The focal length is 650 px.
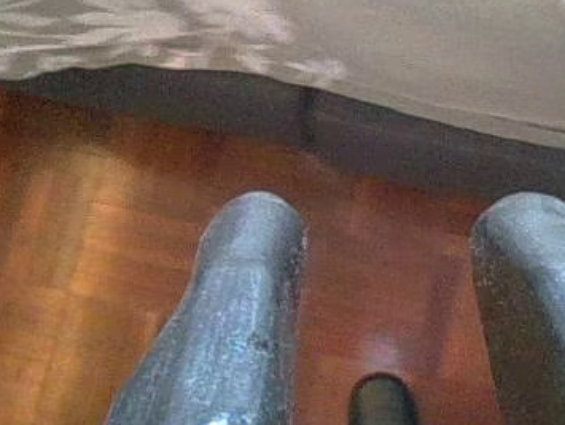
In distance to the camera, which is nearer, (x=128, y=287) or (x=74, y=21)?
(x=74, y=21)

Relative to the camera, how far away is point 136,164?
73.1cm

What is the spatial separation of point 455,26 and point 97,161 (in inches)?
20.83

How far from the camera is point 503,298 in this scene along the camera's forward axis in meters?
0.09

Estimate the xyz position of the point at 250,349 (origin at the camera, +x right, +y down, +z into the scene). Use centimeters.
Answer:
(-0.3, 1.3, 6.3)

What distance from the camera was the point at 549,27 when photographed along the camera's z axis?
273 millimetres

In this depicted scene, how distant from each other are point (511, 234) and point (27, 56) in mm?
401

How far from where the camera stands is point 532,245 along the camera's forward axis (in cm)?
8.0

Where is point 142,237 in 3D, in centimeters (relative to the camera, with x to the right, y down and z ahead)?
(-15.3, 2.8, 72.4)

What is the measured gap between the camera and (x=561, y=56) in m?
0.29

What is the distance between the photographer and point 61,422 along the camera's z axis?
0.71 meters

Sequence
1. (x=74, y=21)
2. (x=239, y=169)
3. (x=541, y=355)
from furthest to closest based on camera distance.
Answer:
(x=239, y=169)
(x=74, y=21)
(x=541, y=355)

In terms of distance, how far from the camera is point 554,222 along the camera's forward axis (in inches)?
3.33

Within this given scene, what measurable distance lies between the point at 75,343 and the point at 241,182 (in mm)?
249

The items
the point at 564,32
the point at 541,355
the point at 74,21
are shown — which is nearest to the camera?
the point at 541,355

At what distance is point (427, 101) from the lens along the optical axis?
372mm

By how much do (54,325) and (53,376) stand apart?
0.177 feet

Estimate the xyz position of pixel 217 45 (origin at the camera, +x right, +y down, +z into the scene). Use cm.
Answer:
(-3.8, -9.9, 38.0)

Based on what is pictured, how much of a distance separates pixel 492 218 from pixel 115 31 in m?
0.34

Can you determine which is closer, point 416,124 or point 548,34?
point 548,34

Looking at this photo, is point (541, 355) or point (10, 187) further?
point (10, 187)

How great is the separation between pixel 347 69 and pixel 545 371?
12.22 inches

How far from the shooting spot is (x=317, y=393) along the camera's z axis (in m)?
0.68
